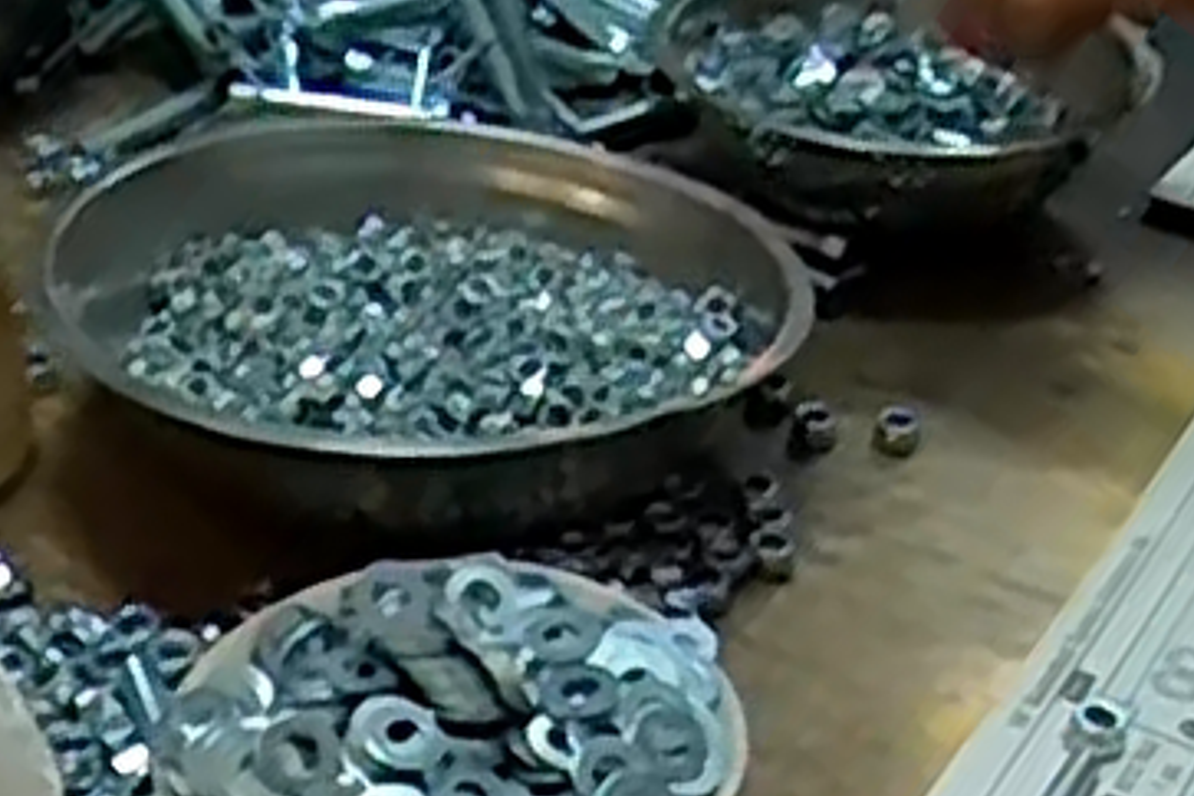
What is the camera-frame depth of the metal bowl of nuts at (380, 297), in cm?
69.0
